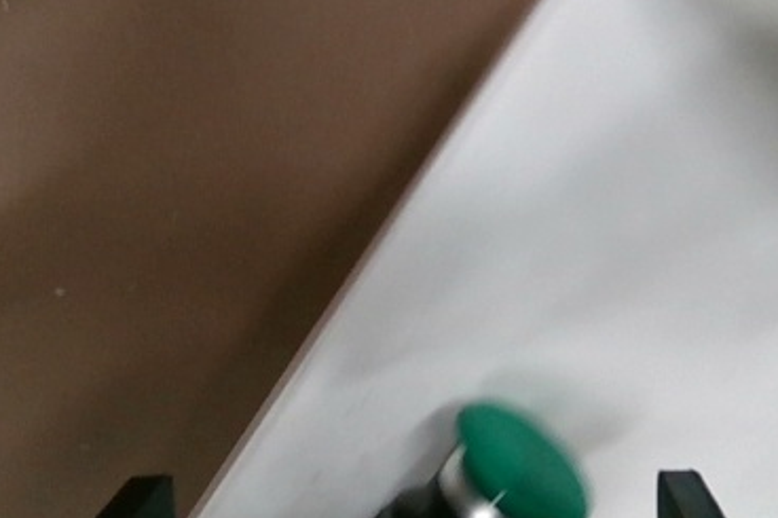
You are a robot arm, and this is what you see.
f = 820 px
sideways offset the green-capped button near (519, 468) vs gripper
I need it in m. right: 0.022
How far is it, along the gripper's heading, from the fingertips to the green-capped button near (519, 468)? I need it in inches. 0.9
